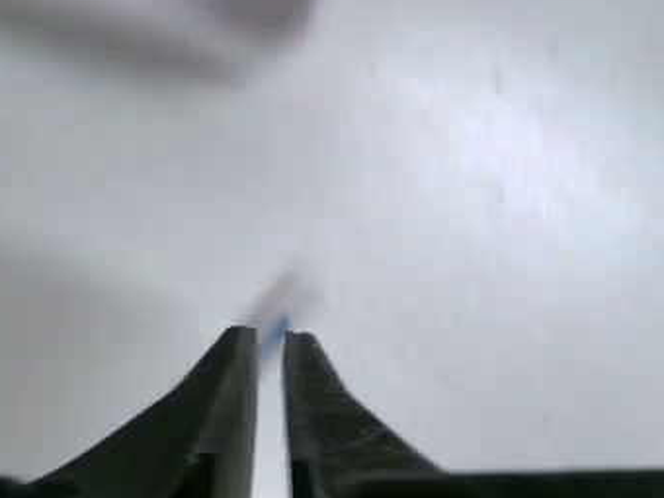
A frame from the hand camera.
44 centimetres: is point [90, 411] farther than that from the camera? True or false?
False.
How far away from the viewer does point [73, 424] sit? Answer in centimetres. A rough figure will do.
23 centimetres or so.
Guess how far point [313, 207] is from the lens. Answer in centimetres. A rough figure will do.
Its depth is about 23 centimetres.
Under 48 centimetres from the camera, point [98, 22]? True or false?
True.
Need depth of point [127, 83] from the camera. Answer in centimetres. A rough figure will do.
Maybe 22 centimetres.
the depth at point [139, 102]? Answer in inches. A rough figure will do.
Its depth is about 9 inches.
